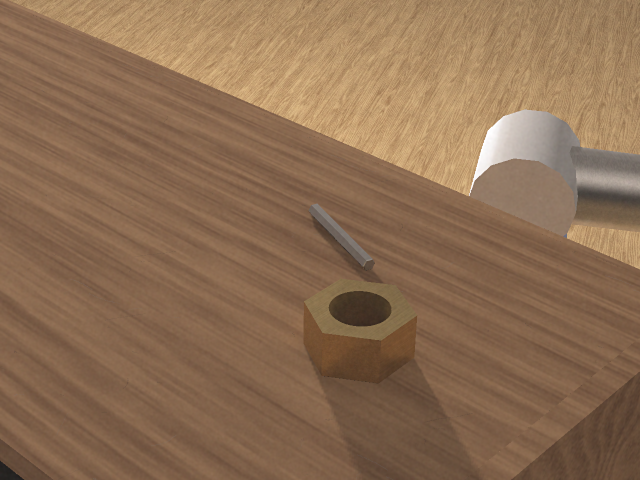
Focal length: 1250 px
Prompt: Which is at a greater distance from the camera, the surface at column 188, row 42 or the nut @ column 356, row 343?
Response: The surface at column 188, row 42.

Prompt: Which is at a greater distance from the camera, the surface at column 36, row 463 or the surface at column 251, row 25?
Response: The surface at column 251, row 25.

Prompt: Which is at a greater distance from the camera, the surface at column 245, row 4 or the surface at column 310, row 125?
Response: The surface at column 245, row 4.

